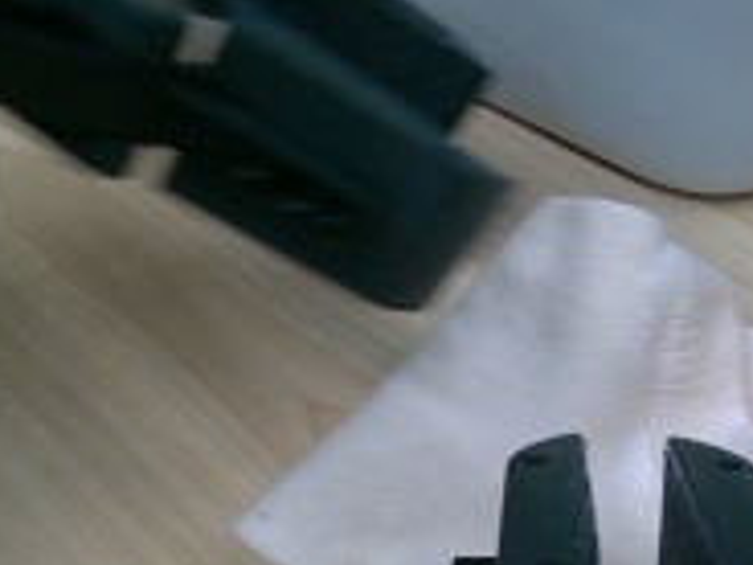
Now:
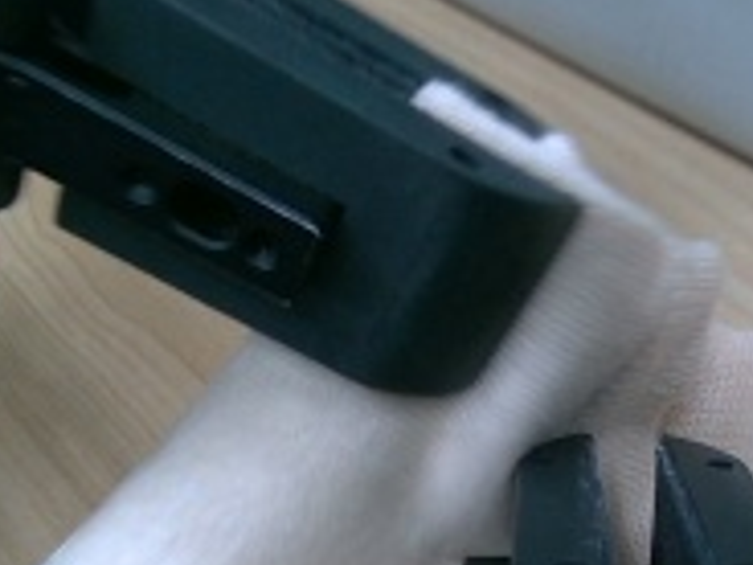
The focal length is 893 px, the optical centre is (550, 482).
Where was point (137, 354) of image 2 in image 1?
[101, 322]
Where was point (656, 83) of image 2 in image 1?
[540, 107]
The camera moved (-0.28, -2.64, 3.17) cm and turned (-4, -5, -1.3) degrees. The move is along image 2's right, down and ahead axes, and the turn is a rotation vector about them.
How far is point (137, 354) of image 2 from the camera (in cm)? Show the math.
Match in image 1: (101, 322)
Lens distortion: small
Corrected for the turn = (101, 322) rotated by (4, 5, 1.3) degrees = (193, 255)
Shift in y = 255 − 354 = -99 px
Pixels from centre = 255 − 482 = -227 px
Depth = (focal length × move down − pixels from centre × move ahead) / shift = (893 × (-2.64) − (-227) × 3.17) / (-99) = (-2357.52 − (-719.59)) / (-99) = -1637.93 / (-99) = 16.5 cm
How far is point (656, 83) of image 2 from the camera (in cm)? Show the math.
Match in image 1: (540, 107)
Lens distortion: small
Corrected for the turn = (540, 107) rotated by (4, 5, 1.3) degrees = (629, 31)
Shift in y = 31 − 83 = -52 px
Pixels from centre = 31 − 482 = -451 px
Depth = (focal length × move down − pixels from centre × move ahead) / shift = (893 × (-2.64) − (-451) × 3.17) / (-52) = (-2357.52 − (-1429.67)) / (-52) = -927.85 / (-52) = 17.8 cm
